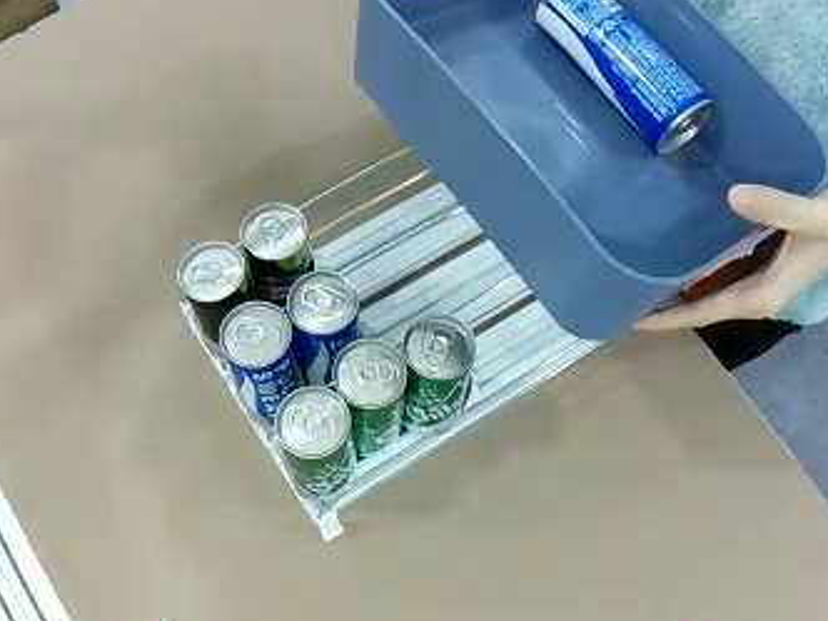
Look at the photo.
Please work out how wide the green can at (x=312, y=417) is. Measure in inches. Roughly is fine. 2 inches
i need the depth for the green can at (x=312, y=417)
Measure in inches. Roughly is fine. 24 inches
I want to know how far the dark-blue bin at (x=579, y=160) is from the camera. Measure in inches. Roughly is fine. 23 inches
